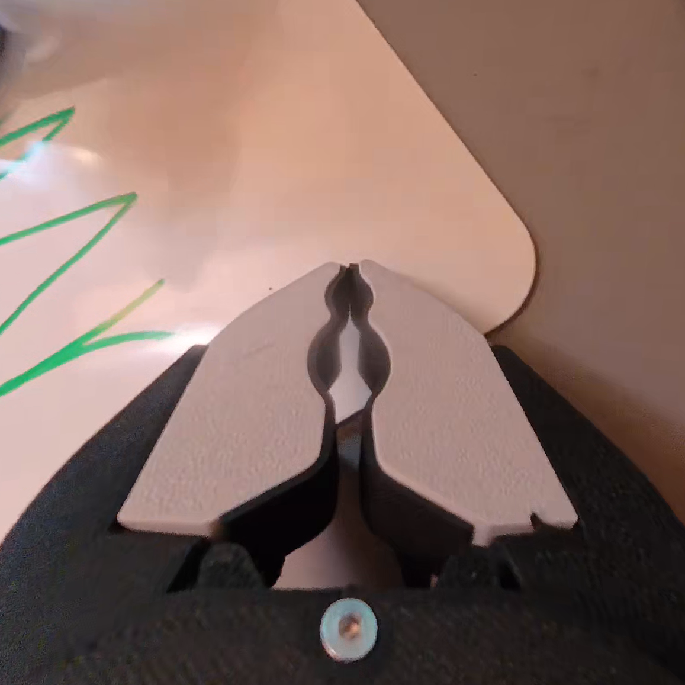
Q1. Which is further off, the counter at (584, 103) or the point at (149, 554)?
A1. The counter at (584, 103)

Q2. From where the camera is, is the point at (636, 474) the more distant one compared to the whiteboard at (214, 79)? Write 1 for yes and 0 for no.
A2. 0

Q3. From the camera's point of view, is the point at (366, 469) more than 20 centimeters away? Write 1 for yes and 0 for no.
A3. 0

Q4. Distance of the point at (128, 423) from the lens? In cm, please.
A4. 8.0 centimeters

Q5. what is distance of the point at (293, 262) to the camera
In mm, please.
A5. 152 millimeters

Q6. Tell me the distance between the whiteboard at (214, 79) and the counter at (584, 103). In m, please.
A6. 0.124 meters

